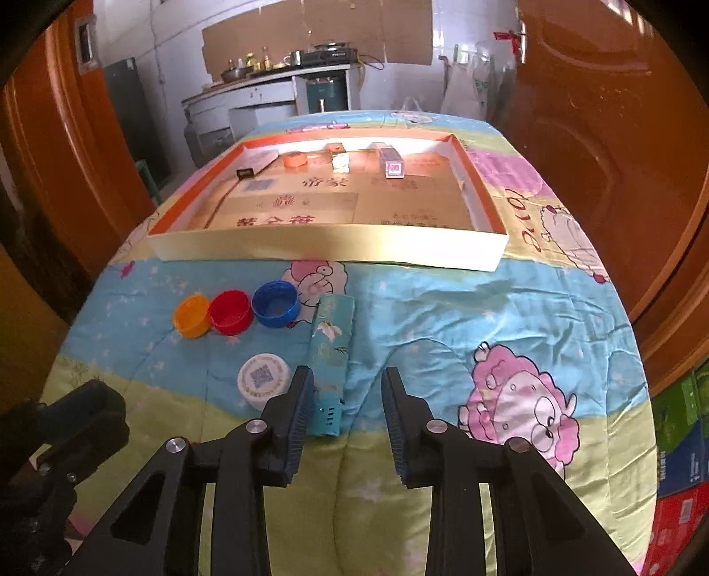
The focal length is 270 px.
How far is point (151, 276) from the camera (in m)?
0.209
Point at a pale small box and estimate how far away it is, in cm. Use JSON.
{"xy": [340, 161], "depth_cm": 27.9}
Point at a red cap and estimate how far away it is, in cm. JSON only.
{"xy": [231, 311], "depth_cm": 16.9}
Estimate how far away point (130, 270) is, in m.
0.219
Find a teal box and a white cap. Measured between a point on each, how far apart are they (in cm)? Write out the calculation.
Teal box: at (330, 354), depth ≈ 14.1 cm
White cap: at (264, 380), depth ≈ 13.1 cm
Difference in the image plane ≈ 3.6 cm
Depth difference = 14.1 − 13.1 = 1.0 cm
Total distance = √(difference in the image plane² + depth difference²) = √(3.6² + 1.0²) = 3.7 cm
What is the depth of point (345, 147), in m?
0.326
